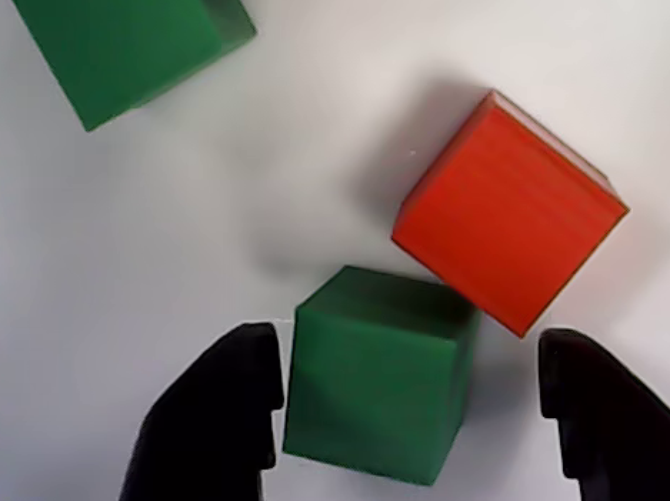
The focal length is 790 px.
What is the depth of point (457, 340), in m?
0.10
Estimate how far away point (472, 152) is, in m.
0.10
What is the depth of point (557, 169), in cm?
9.8
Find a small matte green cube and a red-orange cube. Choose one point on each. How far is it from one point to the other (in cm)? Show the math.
Small matte green cube: at (129, 7), depth ≈ 8.8 cm
Red-orange cube: at (510, 210), depth ≈ 9.9 cm
Difference across the image ≈ 5.4 cm
Depth difference = 9.9 - 8.8 = 1.1 cm
Total distance = √(difference across the image² + depth difference²) = √(5.4² + 1.1²) = 5.5 cm
